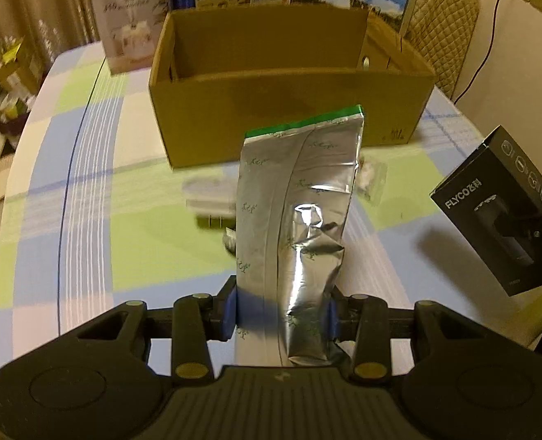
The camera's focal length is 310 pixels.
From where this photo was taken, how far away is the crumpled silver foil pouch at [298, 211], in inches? That's 5.4 inches.
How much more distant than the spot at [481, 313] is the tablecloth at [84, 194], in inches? 2.6 inches, approximately.
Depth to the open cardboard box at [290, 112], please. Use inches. The depth is 12.6 inches.
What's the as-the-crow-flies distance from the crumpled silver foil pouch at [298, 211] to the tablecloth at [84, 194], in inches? About 12.9 inches.
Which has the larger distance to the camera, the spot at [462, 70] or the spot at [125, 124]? The farther one is the spot at [462, 70].
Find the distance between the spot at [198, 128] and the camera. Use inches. Approximately 12.5 inches.
